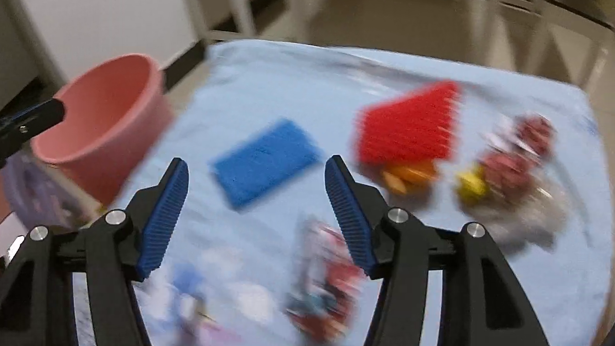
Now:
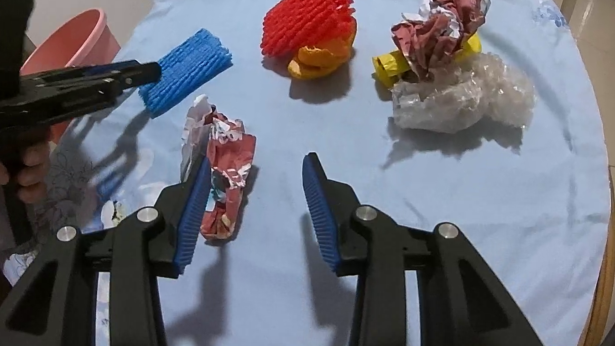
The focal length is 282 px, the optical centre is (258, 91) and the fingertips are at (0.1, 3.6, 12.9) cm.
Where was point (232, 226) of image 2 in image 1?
[347, 332]
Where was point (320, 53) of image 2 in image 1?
[421, 173]
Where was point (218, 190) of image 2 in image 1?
[330, 300]
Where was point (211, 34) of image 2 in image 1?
[296, 125]
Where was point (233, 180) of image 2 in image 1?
[348, 294]
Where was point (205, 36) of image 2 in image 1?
[291, 127]
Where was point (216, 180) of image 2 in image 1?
[327, 290]
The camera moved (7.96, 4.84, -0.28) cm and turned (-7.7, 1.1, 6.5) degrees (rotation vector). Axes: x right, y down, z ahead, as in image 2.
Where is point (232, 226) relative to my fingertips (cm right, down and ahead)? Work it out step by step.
Same point in image 1: (347, 332)
Lens distortion: too large to triangulate
Depth ≈ 14.1 cm
Right of the camera ≈ -1.5 cm
Down from the camera ≈ 7.4 cm
Offset = (right, down, depth) - fingertips = (-1.5, 7.4, 14.1) - (0.1, 3.6, 12.9) = (-1.6, 3.8, 1.2) cm
Between the fingers? no
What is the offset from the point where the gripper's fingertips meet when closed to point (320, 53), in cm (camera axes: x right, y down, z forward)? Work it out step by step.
Same point in image 1: (421, 173)
Lens distortion: too large to triangulate
Depth ≈ 18.3 cm
Right of the camera = (x - centre x) · depth / focal length = (320 - 258) · 18.3 / 282 = 4.0 cm
Down from the camera = (y - centre y) · depth / focal length = (53 - 91) · 18.3 / 282 = -2.5 cm
Offset = (right, down, depth) - fingertips = (4.0, -2.5, 18.3) - (0.1, 3.6, 12.9) = (3.9, -6.1, 5.4) cm
Between the fingers? no
